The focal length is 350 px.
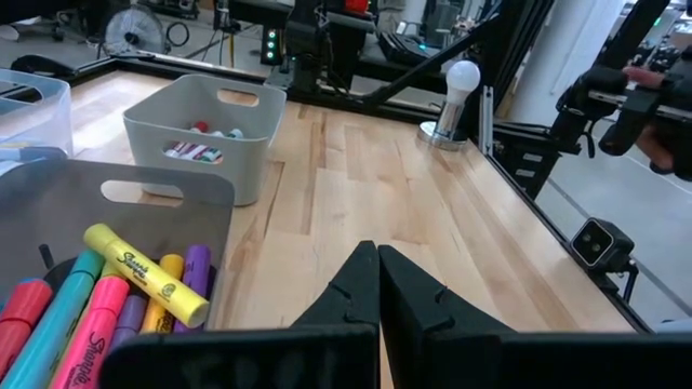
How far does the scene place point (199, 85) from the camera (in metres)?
0.521

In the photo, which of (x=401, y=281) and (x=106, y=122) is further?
(x=106, y=122)

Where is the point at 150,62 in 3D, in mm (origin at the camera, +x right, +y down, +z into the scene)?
(-456, -313, 798)

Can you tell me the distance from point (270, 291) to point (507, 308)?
0.764 ft

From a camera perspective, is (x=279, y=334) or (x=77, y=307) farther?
(x=77, y=307)

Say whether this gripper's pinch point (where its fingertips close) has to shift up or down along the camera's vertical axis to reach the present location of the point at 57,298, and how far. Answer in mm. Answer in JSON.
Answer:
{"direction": "down", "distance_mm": 45}

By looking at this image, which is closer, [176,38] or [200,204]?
[200,204]

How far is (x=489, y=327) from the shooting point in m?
0.059

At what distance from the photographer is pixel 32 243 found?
245mm

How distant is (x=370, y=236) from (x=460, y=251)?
0.111 m

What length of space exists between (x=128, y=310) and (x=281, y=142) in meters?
0.399

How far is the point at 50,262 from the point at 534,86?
13.575 ft

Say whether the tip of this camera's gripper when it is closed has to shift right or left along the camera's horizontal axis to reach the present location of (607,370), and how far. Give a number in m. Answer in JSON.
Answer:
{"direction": "right", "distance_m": 0.018}

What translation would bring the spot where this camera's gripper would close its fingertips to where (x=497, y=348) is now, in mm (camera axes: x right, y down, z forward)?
(6, -2, -71)

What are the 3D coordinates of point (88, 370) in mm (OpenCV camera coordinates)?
(-138, 91, 183)

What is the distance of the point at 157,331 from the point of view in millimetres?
220

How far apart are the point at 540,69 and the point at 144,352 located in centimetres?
423.0

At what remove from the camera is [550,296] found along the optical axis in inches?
14.99

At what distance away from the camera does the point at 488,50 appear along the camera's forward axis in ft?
2.576

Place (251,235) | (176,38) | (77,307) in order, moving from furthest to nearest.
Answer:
(176,38) → (251,235) → (77,307)

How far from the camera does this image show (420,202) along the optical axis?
1.660 ft

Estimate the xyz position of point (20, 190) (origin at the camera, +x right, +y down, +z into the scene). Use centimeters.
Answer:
(-21.6, -0.5, 22.7)

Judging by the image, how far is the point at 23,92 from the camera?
452mm

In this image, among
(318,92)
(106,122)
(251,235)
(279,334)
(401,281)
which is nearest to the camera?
(279,334)

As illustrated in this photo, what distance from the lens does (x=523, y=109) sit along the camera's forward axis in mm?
3678

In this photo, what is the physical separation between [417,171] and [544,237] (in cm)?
21.7

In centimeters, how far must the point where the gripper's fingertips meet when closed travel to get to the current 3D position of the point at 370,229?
31.1
